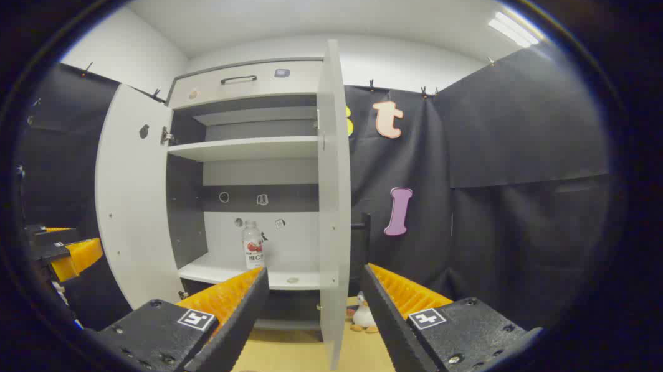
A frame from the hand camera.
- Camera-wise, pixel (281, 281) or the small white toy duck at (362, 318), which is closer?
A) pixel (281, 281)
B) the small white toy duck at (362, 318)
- A
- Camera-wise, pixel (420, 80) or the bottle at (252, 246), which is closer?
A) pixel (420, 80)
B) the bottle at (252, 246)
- B
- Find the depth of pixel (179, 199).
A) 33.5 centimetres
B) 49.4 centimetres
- B
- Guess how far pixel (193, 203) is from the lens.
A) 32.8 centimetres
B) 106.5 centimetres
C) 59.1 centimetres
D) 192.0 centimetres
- C
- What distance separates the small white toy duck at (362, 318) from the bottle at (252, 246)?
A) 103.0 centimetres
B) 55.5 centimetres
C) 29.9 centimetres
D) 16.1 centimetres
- B
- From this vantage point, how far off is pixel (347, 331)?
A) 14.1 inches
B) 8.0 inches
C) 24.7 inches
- C
